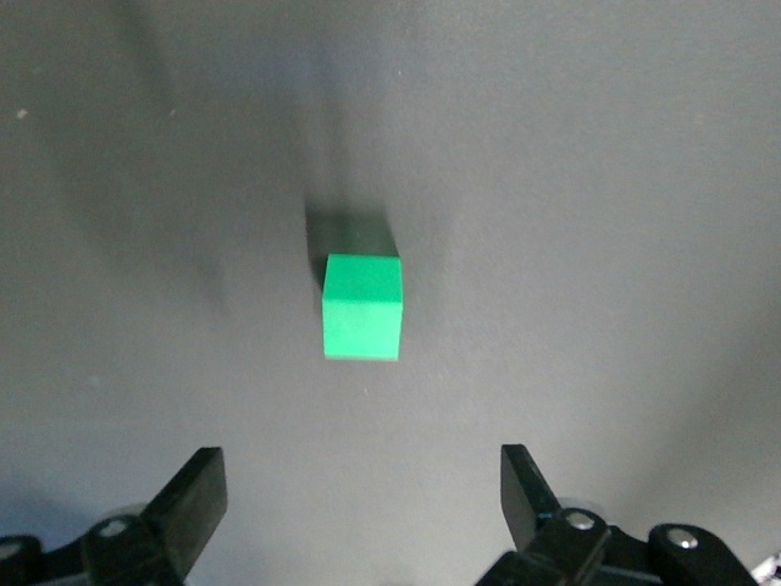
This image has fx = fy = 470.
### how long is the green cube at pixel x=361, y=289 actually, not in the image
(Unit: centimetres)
4.8 cm

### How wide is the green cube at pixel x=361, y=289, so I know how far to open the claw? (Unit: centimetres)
3.4 cm

